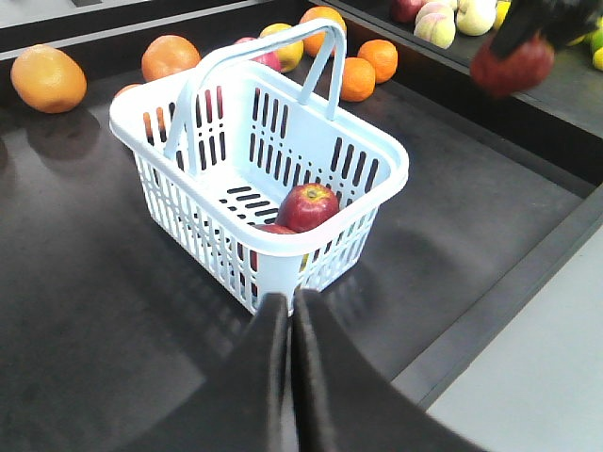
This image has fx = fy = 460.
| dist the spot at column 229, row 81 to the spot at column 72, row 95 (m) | 0.27 |
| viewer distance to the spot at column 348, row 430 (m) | 0.06 |
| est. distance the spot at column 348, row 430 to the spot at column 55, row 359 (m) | 0.43 |
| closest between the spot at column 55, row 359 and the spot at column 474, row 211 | spot at column 55, row 359 |
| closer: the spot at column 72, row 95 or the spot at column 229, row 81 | spot at column 229, row 81 |
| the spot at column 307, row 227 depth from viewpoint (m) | 0.48 |
